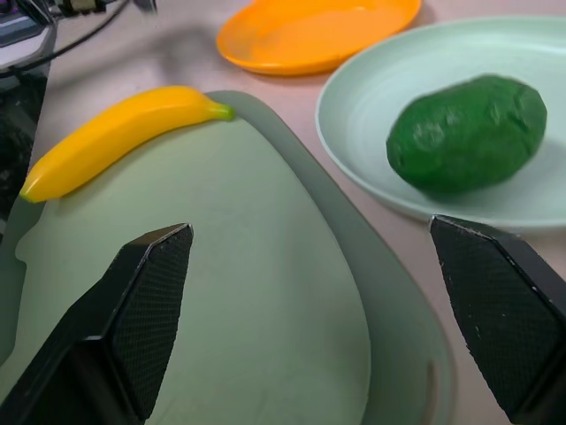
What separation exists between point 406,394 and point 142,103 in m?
0.260

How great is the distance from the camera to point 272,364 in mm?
147

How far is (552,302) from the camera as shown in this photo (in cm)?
5.9

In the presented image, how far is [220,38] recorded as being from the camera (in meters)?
0.352

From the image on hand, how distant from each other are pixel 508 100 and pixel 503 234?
10.9 cm

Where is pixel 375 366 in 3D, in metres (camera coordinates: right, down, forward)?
(0.038, 0.061, 0.137)

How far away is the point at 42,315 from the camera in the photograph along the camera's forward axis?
7.69 inches

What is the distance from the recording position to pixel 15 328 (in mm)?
195

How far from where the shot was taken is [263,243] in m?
0.190

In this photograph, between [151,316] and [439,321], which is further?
[439,321]

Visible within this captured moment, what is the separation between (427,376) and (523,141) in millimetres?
115

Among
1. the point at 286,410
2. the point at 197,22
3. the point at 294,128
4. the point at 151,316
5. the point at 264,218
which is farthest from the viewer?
the point at 197,22

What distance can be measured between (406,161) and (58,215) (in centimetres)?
23.6

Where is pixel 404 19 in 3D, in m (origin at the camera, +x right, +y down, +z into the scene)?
(0.110, -0.167, 0.299)

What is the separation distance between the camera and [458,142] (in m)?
0.158

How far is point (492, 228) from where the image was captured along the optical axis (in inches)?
3.20

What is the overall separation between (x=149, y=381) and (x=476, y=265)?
7.4 cm

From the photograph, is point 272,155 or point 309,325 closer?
point 309,325

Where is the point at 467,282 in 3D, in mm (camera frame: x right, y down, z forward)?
(45, 16, 82)

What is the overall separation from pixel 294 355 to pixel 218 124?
19.1cm

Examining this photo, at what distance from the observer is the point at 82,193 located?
10.21 inches

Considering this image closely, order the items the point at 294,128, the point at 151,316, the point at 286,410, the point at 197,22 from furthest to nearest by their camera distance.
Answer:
the point at 197,22, the point at 294,128, the point at 286,410, the point at 151,316

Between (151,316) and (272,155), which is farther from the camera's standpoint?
(272,155)
